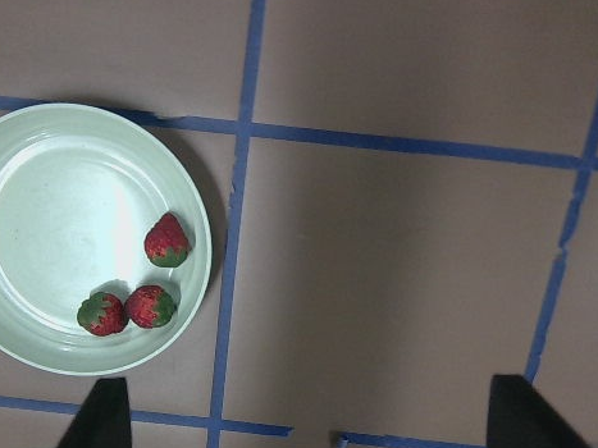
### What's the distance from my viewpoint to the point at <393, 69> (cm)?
I'd estimate 40.9 cm.

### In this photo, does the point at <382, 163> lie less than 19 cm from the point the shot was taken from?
No

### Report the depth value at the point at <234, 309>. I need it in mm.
The camera is 451 mm from the point at <234, 309>.

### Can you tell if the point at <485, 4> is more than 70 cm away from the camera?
No

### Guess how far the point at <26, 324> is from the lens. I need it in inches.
Around 17.3 in.

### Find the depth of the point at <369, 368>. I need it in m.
Maybe 0.463 m.

